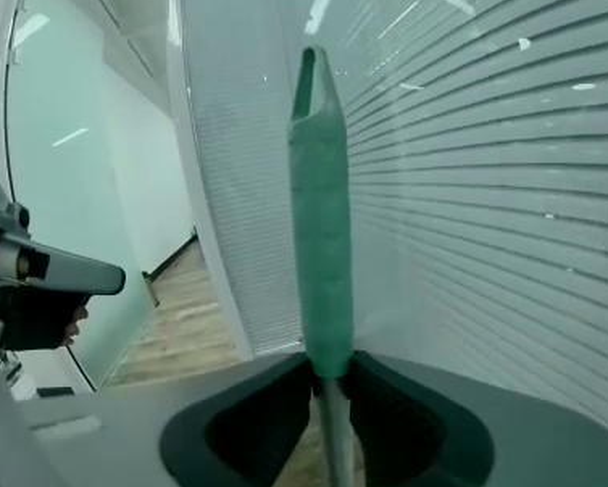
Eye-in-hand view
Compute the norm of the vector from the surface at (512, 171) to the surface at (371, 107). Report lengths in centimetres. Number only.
29.6
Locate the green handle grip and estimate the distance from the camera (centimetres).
(318, 212), 8.4 centimeters
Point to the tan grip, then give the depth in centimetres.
Can't see any tan grip
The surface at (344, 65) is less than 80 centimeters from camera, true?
Yes
